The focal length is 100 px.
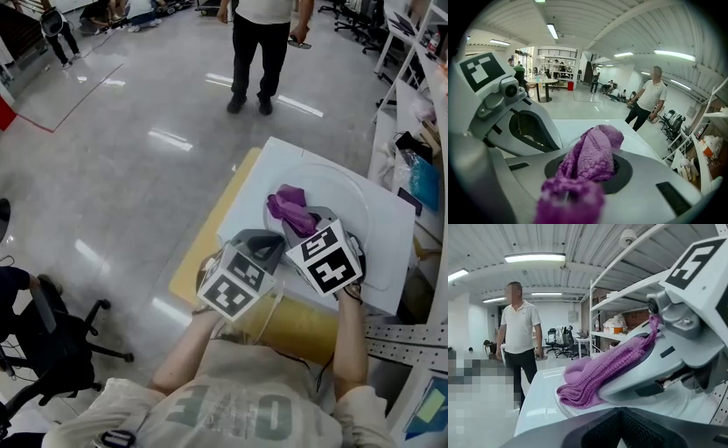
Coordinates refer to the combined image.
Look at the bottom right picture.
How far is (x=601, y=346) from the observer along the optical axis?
285.5 cm

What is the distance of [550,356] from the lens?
431.3 cm

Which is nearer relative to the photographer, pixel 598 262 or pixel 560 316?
pixel 598 262

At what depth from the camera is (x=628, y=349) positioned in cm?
11.0

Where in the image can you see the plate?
(687, 397)

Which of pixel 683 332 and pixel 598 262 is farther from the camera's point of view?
pixel 598 262

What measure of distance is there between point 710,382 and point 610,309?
187.7 cm

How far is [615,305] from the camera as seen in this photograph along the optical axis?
4.770 ft

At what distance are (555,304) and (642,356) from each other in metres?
6.097

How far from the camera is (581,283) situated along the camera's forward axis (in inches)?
171.84

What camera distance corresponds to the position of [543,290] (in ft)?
14.921

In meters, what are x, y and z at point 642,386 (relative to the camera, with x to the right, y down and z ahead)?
(0.053, 0.050, 0.085)

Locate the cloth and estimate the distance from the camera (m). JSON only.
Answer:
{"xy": [599, 374], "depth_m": 0.119}

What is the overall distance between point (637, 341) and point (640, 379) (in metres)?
0.045

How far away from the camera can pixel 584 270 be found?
306.1 cm

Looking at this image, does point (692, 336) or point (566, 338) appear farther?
point (566, 338)

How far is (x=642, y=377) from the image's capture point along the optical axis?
84mm

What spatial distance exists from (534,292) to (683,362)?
523.6cm

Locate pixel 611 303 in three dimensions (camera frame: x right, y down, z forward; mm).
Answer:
(284, -428, 1323)
